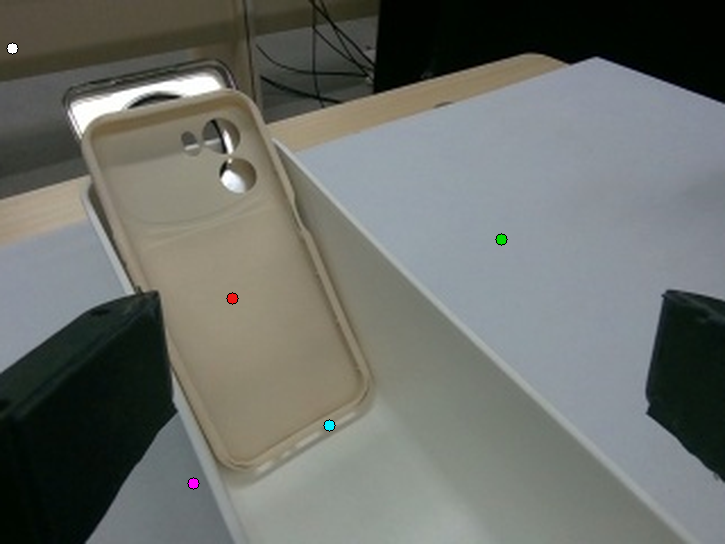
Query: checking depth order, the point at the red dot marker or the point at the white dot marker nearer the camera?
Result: point at the red dot marker
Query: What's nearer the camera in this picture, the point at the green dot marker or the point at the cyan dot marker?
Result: point at the cyan dot marker
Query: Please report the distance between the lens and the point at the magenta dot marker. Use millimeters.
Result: 224
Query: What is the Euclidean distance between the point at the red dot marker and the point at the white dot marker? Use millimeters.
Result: 1487
